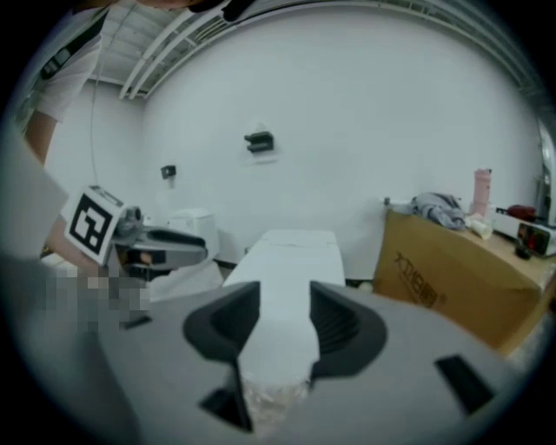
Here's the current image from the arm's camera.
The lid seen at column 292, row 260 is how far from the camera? 20 inches
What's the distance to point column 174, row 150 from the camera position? 43 inches
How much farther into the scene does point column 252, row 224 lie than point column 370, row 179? 13 inches
